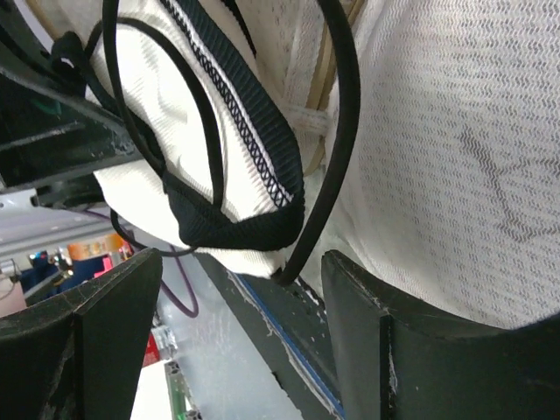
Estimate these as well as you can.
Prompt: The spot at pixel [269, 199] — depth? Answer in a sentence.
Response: From the viewpoint of this photo, the spot at pixel [269, 199] is 0.124 m away.

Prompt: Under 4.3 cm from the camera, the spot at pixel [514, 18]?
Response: no

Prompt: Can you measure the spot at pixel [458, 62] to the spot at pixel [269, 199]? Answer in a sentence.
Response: The 3D distance between the spot at pixel [458, 62] and the spot at pixel [269, 199] comes to 0.068 m.

